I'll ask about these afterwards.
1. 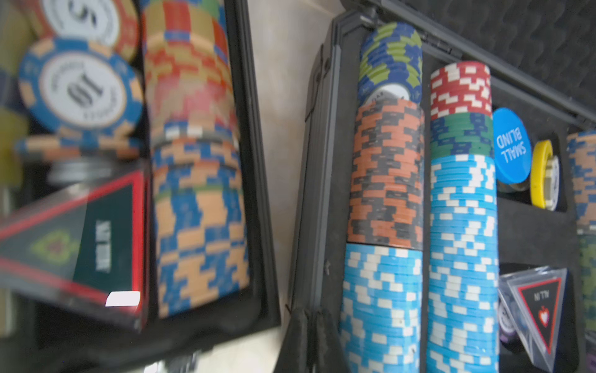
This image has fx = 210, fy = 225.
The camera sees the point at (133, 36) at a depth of 3.6in.
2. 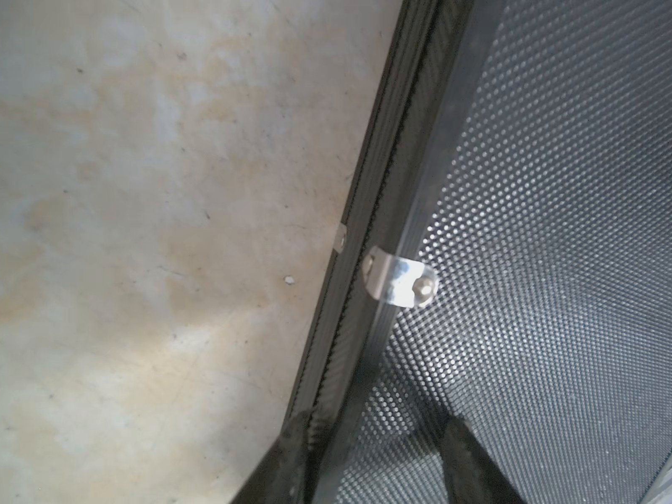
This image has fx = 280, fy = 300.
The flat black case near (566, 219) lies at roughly 3.0in from the camera.
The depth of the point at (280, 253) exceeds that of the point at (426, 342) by 1.8in.
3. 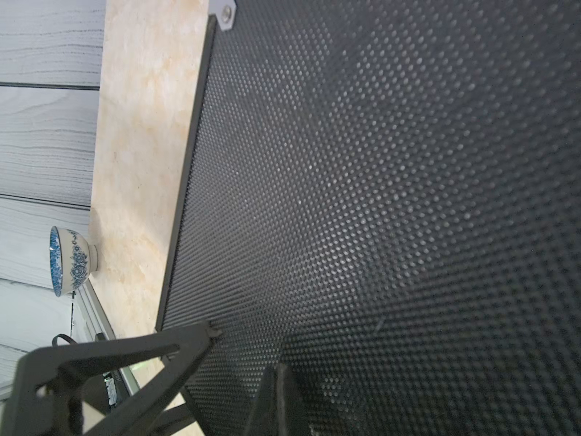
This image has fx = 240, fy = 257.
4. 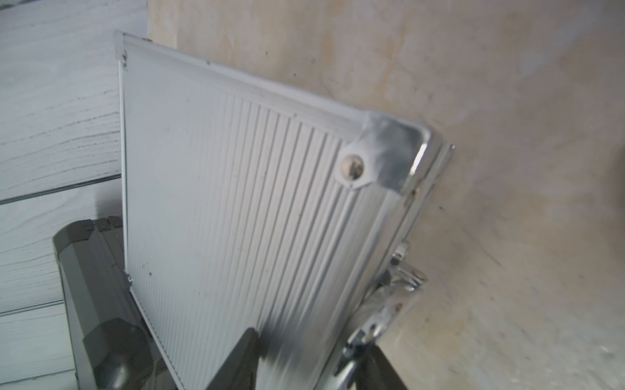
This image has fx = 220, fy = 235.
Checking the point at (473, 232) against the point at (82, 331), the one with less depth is the point at (473, 232).
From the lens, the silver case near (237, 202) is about 3.7in away.
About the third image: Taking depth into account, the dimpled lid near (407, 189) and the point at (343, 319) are 1.6in apart.
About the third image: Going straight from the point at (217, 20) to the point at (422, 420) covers 6.8in.
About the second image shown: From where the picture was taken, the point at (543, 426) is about 3.8in away.
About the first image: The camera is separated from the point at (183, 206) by 3.3in.
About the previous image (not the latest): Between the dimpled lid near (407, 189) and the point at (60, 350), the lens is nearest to the dimpled lid near (407, 189).
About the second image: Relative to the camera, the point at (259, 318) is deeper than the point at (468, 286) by 2.1in.
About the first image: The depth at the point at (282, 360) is 2.5in.
